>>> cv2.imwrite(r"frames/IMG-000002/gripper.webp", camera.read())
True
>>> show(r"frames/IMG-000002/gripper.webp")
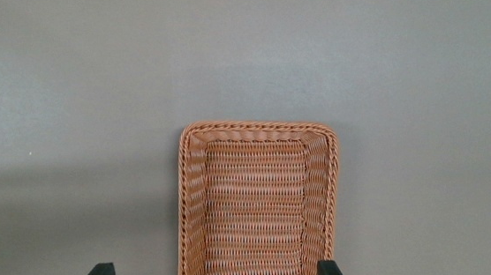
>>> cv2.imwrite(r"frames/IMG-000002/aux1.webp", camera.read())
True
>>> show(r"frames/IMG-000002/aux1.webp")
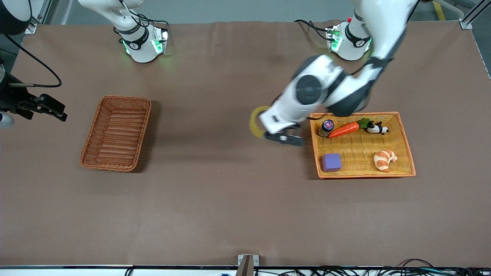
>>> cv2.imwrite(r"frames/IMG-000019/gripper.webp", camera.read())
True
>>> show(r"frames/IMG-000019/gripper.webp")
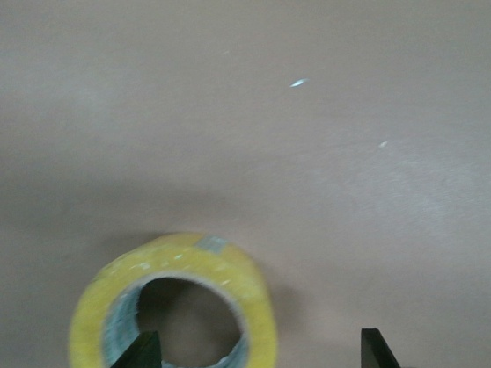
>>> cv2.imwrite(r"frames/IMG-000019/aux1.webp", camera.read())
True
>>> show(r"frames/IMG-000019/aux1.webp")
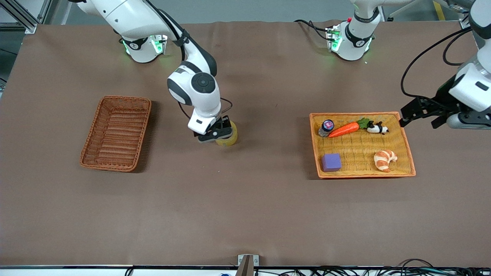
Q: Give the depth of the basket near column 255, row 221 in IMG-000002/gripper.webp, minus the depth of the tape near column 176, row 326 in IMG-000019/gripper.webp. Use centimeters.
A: 36.1 cm
